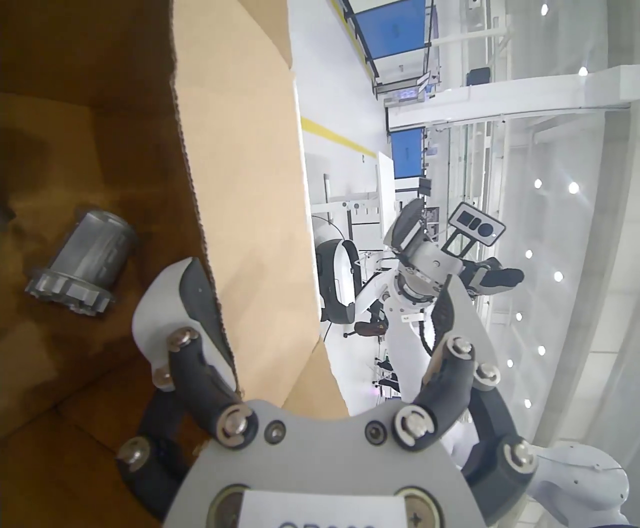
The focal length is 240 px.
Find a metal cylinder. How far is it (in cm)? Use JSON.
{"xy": [78, 277], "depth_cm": 14.4}
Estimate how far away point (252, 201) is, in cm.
13.6
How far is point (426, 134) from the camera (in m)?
5.855
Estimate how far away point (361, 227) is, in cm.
327.3
